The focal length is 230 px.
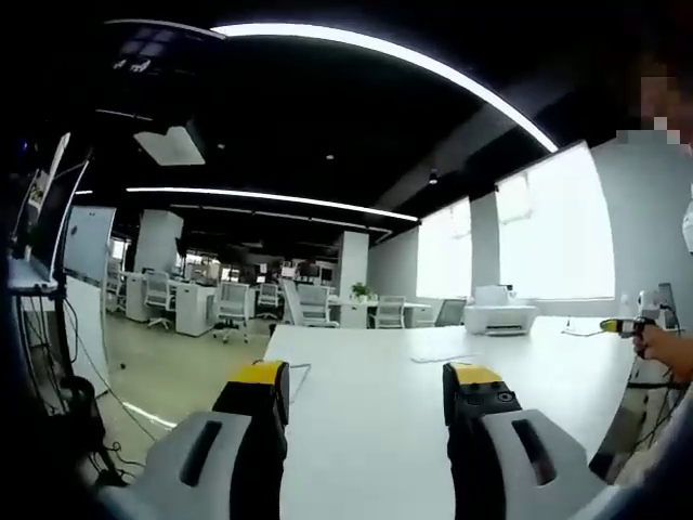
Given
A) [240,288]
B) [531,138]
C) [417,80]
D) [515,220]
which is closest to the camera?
[417,80]

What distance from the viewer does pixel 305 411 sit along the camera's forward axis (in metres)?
0.311

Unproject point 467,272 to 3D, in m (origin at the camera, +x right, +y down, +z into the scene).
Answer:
(1.742, 0.216, 3.491)

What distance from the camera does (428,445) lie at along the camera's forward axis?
0.730 feet

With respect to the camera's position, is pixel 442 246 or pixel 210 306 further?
pixel 442 246

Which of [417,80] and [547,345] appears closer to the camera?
[547,345]

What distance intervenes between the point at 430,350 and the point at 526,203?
2.780 metres

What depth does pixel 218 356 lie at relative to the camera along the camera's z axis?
209.1 cm

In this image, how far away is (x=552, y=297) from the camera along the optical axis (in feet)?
6.354

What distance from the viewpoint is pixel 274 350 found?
64.0 cm

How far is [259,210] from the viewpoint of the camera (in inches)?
195.39

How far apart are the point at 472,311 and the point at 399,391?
890mm

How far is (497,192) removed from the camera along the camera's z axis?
296.4cm

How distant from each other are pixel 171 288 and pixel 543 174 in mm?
5507

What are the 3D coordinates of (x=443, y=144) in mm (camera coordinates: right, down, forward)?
(1018, -1434, 2463)

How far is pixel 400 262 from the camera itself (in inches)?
228.02

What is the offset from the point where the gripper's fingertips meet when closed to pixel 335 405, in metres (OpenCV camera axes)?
(-0.046, 0.212, 0.222)

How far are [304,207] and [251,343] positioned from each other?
10.892 ft

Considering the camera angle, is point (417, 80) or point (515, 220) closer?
point (417, 80)

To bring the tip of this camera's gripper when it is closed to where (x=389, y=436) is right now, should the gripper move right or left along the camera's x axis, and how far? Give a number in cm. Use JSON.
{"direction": "right", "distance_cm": 4.2}

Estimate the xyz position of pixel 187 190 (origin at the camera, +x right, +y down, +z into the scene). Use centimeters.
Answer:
(-334.9, -133.1, 328.4)

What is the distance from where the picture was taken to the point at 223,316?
2.739 meters

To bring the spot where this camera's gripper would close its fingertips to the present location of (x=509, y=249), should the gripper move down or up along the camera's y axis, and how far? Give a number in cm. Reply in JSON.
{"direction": "up", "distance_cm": 18.6}

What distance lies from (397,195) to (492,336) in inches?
135.21

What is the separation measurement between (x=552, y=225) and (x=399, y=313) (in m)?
2.574

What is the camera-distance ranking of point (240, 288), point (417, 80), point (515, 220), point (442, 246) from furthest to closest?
point (442, 246) > point (240, 288) > point (515, 220) > point (417, 80)

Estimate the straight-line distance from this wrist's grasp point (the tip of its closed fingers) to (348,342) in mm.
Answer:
809
